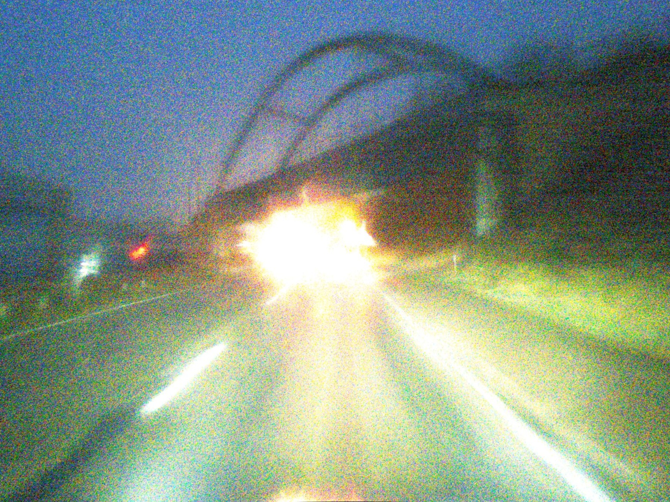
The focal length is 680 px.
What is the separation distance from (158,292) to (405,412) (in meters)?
17.0

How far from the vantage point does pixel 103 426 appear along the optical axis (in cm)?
606

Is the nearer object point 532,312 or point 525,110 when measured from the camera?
point 532,312

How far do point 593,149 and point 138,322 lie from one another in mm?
19071

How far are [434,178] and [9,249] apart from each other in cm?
3540

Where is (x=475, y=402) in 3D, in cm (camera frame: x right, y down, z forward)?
(143, 147, 688)

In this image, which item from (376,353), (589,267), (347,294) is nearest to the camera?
(376,353)

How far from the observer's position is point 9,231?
57.5 m

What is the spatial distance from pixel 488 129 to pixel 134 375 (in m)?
24.0

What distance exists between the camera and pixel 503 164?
28.7m

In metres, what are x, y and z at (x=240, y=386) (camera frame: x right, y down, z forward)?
(-1.06, 1.45, 7.62)

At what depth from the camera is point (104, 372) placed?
8467 mm

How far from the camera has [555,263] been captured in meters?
16.9

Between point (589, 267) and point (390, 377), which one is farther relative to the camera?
point (589, 267)

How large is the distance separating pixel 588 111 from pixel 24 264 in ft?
166

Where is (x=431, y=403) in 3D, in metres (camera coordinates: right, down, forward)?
(0.99, 1.50, 6.96)

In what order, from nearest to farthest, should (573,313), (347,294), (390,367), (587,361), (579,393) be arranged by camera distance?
1. (579,393)
2. (587,361)
3. (390,367)
4. (573,313)
5. (347,294)

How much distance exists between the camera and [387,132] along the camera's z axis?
35474 mm

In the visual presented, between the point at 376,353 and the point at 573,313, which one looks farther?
the point at 573,313

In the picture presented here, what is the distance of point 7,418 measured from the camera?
20.4ft

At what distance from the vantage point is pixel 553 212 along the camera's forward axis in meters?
18.3

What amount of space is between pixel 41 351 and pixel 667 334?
9123 millimetres

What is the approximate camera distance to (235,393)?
24.0ft
